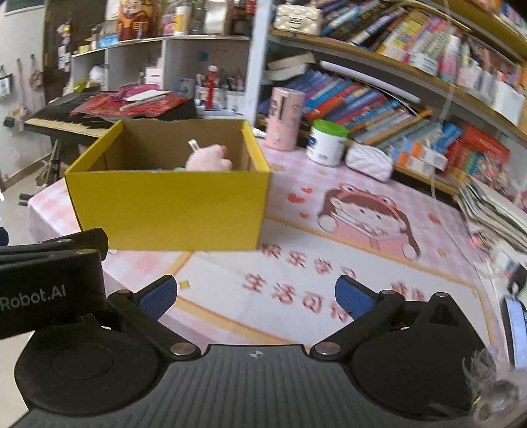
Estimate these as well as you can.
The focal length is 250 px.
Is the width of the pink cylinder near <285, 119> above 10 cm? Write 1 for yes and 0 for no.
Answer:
0
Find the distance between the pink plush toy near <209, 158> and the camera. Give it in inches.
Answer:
Somewhere near 14.9 in.
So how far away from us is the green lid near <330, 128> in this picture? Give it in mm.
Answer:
About 558 mm from the camera.
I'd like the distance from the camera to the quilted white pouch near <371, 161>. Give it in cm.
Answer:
About 56.5 cm from the camera.
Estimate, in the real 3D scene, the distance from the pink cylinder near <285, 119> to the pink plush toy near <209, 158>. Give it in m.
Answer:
It comes to 0.300 m.
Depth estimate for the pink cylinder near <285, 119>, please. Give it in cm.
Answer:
The pink cylinder near <285, 119> sits about 58.5 cm away.
